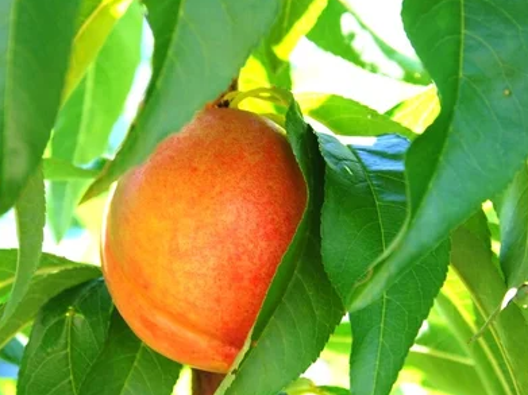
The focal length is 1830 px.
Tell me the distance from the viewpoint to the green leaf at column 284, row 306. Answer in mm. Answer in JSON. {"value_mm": 463}
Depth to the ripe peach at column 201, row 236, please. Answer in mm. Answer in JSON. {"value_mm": 482}
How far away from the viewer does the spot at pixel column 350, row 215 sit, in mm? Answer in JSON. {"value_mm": 460}
